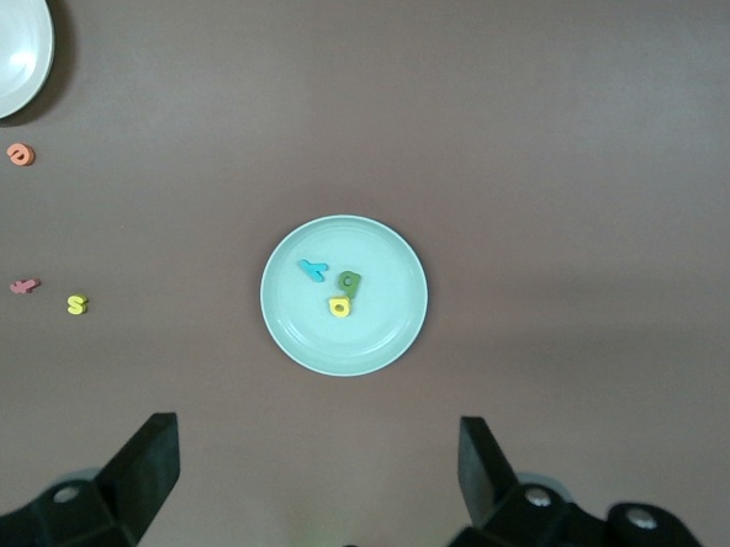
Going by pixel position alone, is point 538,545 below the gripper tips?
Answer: Yes.
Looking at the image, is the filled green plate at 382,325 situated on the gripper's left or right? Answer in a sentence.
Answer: To line up with the filled green plate at 382,325, the gripper must shift right.
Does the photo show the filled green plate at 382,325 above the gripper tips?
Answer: Yes.
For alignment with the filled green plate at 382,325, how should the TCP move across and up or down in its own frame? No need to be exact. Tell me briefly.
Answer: Go 5 cm to the right and 8 cm down.
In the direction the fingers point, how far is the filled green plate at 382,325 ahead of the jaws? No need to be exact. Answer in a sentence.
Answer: The forward distance from the fingertips along the tool axis to the filled green plate at 382,325 is 42 cm.
